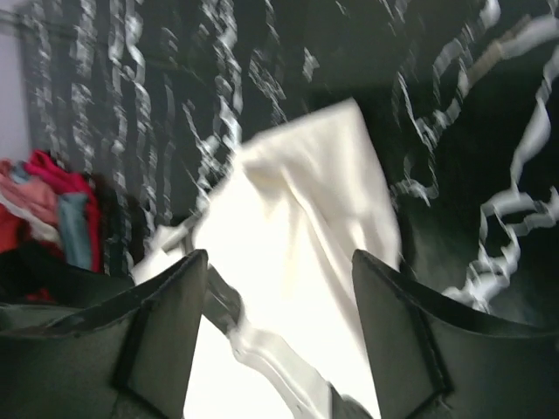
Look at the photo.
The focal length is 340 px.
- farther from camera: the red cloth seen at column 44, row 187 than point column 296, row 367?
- yes
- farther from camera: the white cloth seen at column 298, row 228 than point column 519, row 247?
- yes
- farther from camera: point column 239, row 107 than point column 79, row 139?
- no
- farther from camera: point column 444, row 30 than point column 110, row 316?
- yes
